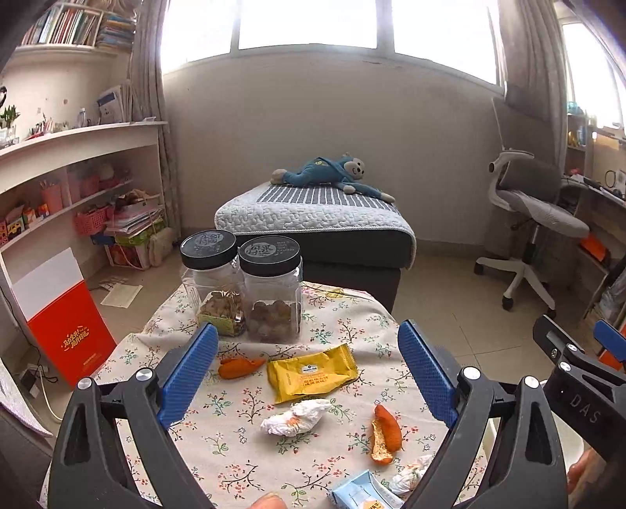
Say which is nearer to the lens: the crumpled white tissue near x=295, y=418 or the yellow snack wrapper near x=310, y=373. The crumpled white tissue.
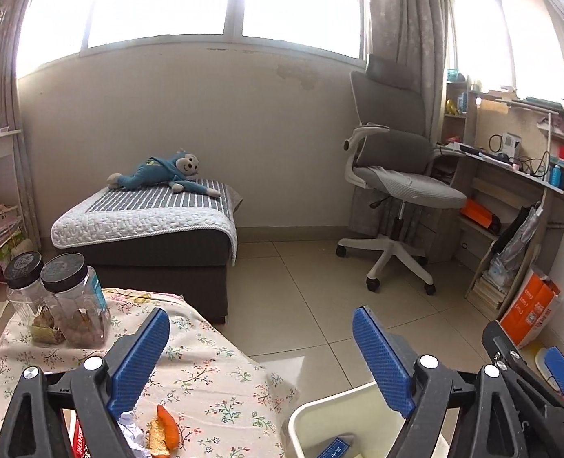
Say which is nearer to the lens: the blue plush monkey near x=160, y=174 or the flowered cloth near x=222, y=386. The flowered cloth.
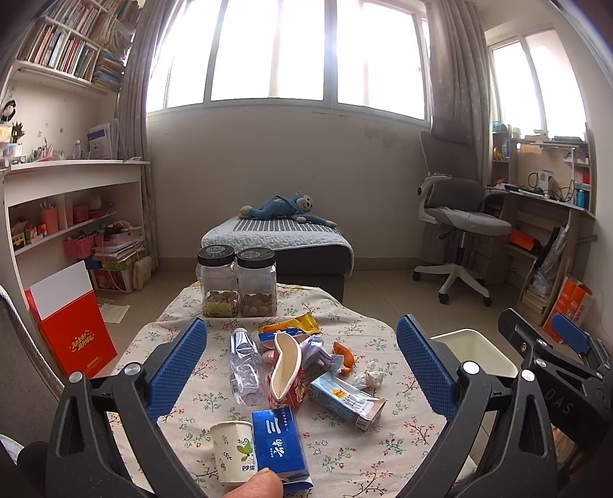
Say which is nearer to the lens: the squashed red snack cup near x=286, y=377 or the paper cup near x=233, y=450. The paper cup.
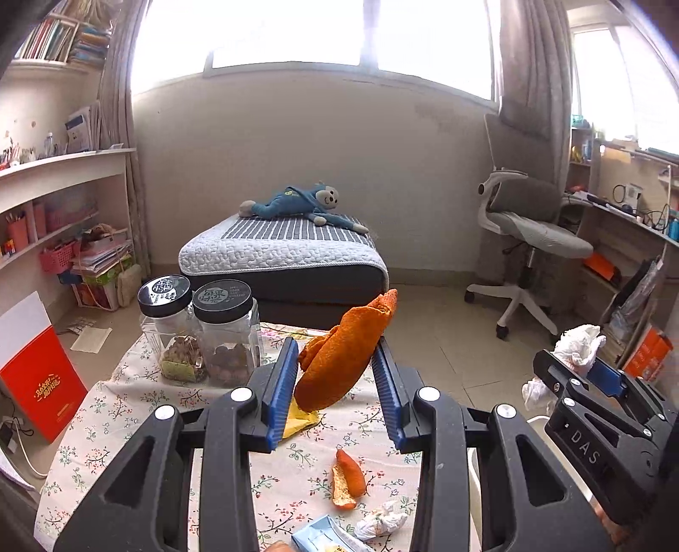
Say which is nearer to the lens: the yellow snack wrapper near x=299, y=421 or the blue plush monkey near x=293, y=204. The yellow snack wrapper.
